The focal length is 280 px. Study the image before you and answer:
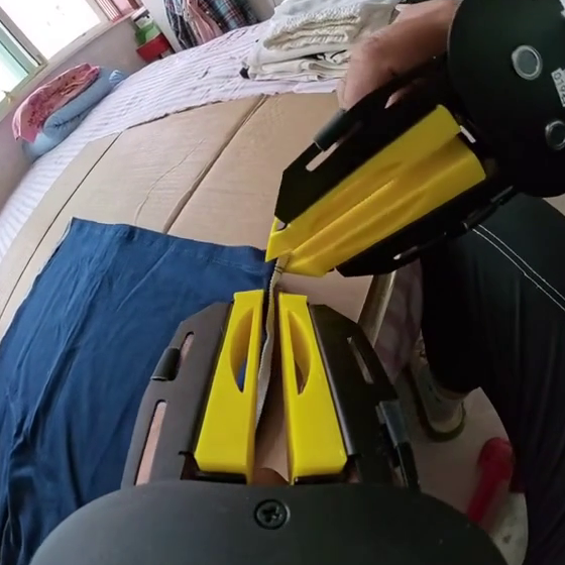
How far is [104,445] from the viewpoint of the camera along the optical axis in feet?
1.16

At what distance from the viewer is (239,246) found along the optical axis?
43.6 centimetres

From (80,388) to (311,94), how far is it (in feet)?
2.69

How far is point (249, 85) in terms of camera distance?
32.47 inches

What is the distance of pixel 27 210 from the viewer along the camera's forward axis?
1260 mm

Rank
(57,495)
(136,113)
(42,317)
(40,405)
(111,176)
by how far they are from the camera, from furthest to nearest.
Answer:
(136,113)
(111,176)
(42,317)
(40,405)
(57,495)

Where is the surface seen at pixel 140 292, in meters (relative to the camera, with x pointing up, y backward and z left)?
(-0.016, -0.468, 0.253)

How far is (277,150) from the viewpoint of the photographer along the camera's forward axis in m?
0.53

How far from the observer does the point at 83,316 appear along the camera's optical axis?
0.49 meters

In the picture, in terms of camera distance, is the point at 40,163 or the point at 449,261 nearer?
the point at 449,261

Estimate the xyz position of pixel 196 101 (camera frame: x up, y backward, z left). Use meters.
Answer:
(0.695, -0.931, 0.317)

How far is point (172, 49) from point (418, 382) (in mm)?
4143

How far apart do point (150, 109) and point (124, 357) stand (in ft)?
4.11

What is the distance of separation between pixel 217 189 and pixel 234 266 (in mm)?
203

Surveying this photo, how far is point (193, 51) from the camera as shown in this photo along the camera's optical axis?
1.48m

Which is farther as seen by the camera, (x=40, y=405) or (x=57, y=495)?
(x=40, y=405)

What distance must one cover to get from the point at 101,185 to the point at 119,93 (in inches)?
65.20

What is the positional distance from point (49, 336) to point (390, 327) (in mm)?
715

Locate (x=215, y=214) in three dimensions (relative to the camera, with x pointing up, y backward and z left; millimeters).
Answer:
(124, -498, 120)

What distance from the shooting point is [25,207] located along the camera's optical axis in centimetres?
131.2

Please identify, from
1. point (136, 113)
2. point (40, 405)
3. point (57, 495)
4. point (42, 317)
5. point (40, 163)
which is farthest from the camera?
point (40, 163)

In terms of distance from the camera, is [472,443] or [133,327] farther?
[472,443]

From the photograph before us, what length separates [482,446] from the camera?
0.80 metres
